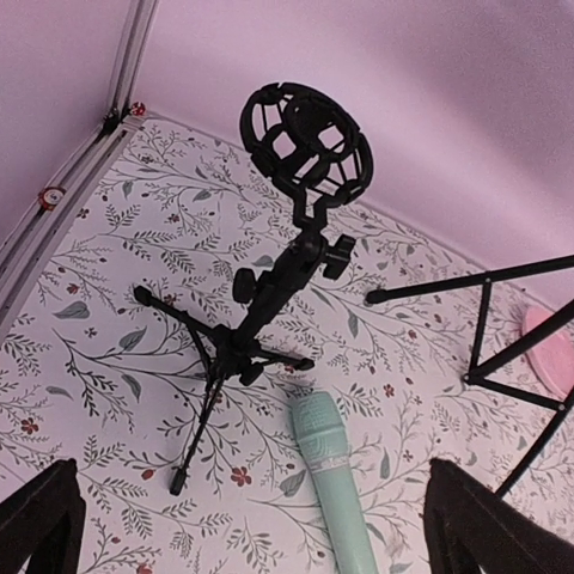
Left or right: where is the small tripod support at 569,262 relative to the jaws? right
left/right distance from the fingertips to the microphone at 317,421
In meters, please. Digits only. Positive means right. +0.058
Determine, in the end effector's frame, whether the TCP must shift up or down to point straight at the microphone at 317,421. down
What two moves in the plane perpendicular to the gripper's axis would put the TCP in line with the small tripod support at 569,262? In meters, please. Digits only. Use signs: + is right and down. +0.327, +0.037
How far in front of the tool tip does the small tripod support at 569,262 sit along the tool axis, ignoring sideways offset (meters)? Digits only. 0.248
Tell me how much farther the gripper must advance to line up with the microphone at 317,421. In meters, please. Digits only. 0.199
